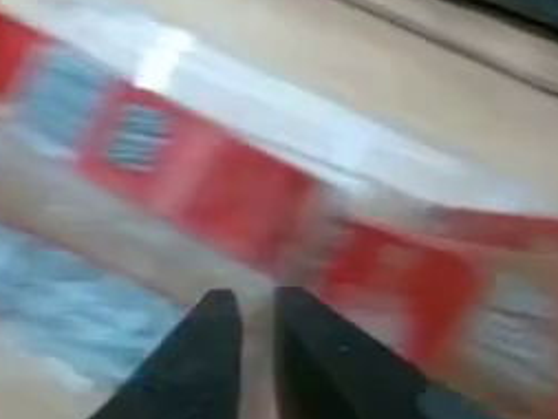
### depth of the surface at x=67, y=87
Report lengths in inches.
10.1 in

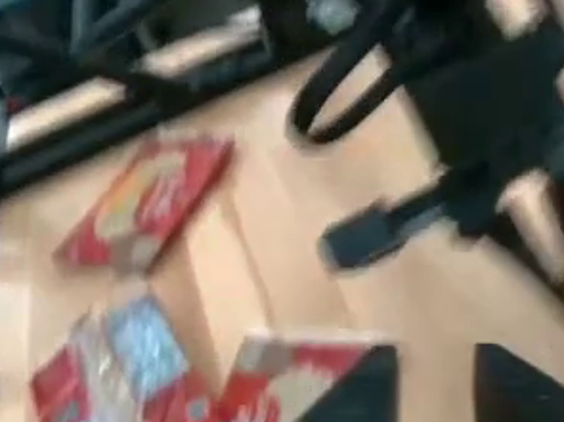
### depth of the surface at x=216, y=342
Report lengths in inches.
16.8 in

